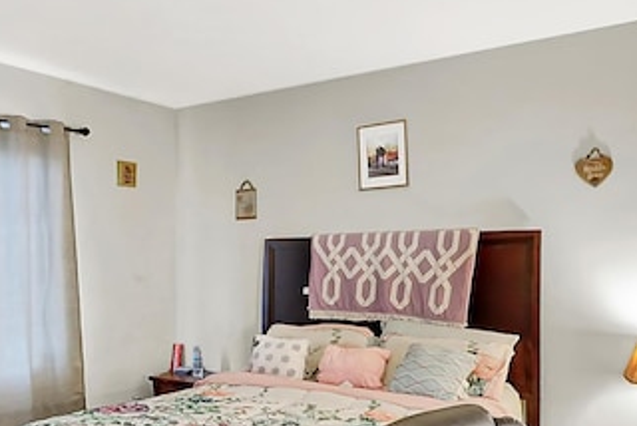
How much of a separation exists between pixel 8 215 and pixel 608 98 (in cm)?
314

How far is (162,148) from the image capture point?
15.7 feet

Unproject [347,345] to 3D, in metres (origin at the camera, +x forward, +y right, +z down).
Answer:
(3.77, 0.15, 0.75)

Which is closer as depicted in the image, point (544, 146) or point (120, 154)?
point (544, 146)

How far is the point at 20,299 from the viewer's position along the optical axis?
3.54 meters

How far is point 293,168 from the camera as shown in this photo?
4485 mm

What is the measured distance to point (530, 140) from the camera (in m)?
3.78

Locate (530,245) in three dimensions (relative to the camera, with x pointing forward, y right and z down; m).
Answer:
(3.70, 1.07, 0.19)

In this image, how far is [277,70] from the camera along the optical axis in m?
4.11

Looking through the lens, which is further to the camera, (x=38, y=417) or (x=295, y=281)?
(x=295, y=281)

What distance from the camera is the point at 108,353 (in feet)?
13.7

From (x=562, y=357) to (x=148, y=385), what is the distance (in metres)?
2.60

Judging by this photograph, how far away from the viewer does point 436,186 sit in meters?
4.01

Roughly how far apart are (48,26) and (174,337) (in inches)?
96.1

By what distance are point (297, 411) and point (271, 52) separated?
193 centimetres

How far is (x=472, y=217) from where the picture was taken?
389cm

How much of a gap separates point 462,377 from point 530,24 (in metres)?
1.73

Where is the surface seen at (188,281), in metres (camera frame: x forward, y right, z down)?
(4.81, -0.97, 0.51)

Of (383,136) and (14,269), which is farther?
(383,136)

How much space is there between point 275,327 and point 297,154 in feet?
3.78

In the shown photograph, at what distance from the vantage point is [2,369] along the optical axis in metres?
3.40
